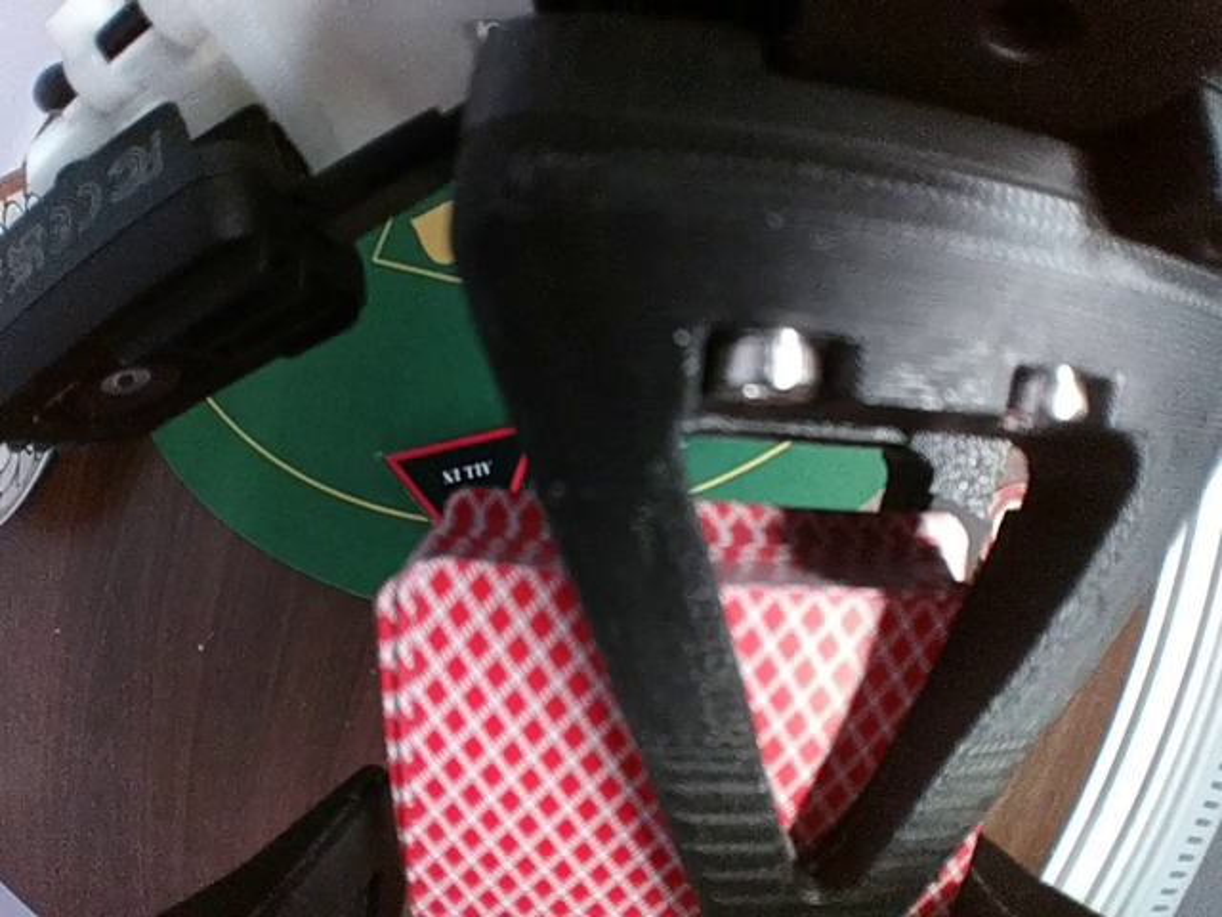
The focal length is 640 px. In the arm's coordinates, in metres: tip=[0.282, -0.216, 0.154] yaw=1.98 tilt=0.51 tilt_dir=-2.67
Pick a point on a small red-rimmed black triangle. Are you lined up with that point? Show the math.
Small red-rimmed black triangle: at (485, 459)
Spot straight below the gripper: (634, 810)
Offset right in the picture: about -0.059 m
Offset up in the picture: about 0.070 m
Picture right, in the arm's axes = (cos(yaw), sin(yaw)) = (cos(1.98), sin(1.98)) = (-0.398, 0.917)
Picture up, in the arm's axes = (-sin(yaw), cos(yaw)) = (-0.917, -0.398)
Move = offset right * picture right + offset up * picture up = -0.059 * (-0.398, 0.917) + 0.070 * (-0.917, -0.398) = (-0.041, -0.082) m
Goal = tip + move = (0.282, -0.216) + (-0.041, -0.082) = (0.241, -0.298) m
Length of the move = sqrt((-0.041)^2 + (-0.082)^2) = 0.092 m
Lined up (within 0.02 m)? 0.092 >= 0.02, so no
